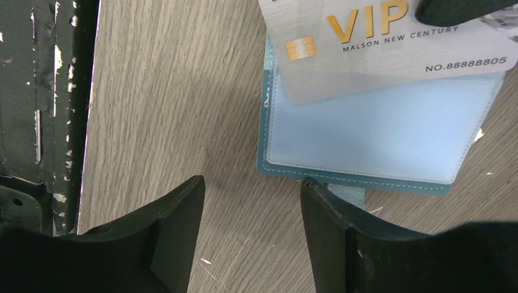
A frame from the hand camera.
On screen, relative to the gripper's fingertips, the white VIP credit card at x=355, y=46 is higher.
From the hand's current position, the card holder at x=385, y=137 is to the right.
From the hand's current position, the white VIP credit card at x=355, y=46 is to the right.
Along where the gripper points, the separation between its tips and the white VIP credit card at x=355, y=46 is 0.018 m.
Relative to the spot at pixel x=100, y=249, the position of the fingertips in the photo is higher.
